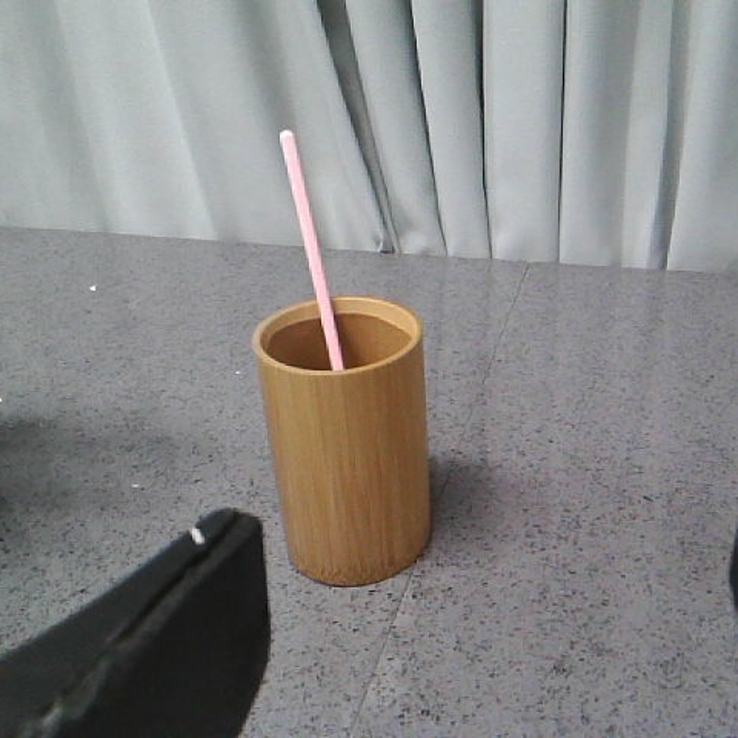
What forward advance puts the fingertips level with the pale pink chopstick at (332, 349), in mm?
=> 263 mm
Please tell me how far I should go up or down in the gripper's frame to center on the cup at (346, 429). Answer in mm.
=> 86 mm down
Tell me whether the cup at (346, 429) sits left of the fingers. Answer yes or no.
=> yes
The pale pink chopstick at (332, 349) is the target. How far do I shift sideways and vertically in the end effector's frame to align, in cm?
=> 8.0 cm left; 6.4 cm down
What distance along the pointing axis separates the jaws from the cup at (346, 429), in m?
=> 0.216 m
